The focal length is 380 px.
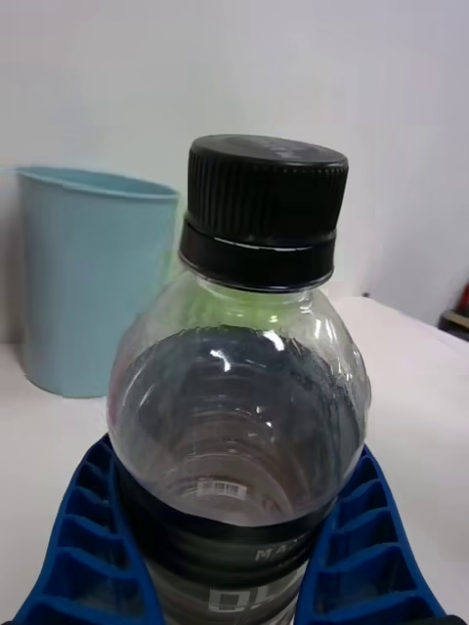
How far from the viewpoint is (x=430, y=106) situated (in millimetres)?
806

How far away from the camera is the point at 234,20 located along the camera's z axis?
0.490 m

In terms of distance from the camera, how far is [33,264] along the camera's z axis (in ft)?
1.215

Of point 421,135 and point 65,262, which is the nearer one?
point 65,262

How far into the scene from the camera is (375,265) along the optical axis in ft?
3.179

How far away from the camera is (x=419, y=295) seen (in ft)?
3.967

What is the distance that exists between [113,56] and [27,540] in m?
0.477

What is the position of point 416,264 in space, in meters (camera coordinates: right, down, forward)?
(0.528, -0.145, 1.100)

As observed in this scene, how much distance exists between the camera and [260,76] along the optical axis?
1.790ft

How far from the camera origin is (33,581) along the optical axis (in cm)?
24.5

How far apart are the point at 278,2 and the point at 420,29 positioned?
13.50 inches

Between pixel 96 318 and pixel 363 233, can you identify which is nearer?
pixel 96 318

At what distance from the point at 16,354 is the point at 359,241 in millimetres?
722

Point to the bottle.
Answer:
(243, 410)

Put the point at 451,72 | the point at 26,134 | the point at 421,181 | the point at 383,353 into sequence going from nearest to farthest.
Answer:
the point at 26,134
the point at 383,353
the point at 451,72
the point at 421,181

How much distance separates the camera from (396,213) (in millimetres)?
917

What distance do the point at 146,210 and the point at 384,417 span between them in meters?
0.387

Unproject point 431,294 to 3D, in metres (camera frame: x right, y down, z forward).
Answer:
(0.650, -0.066, 1.253)
